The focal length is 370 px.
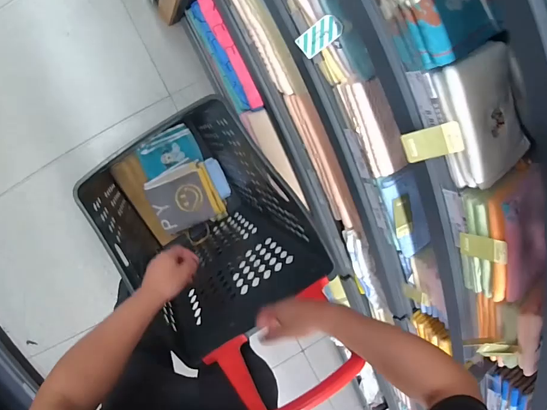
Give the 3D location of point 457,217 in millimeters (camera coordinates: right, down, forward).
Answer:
(267, 18, 487)

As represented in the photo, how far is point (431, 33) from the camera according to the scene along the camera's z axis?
35.1cm

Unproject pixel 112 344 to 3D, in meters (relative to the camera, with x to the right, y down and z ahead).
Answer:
(-0.206, 0.184, 0.424)

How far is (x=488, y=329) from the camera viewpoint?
1.873 ft

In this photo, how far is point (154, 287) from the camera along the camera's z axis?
0.537m

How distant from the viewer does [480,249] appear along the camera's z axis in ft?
1.542

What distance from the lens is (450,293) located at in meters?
0.567

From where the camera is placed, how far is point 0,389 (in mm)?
1065

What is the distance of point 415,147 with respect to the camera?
1.471 feet

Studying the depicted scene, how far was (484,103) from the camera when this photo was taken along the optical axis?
402 mm

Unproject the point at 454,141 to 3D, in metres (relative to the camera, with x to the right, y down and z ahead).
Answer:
(0.229, -0.078, 0.421)

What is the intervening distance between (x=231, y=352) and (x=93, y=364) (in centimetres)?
37.4

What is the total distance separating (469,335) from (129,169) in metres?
1.054

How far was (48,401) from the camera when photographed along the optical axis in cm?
31.2

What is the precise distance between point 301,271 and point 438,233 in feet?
1.217

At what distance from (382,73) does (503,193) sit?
23.3 centimetres
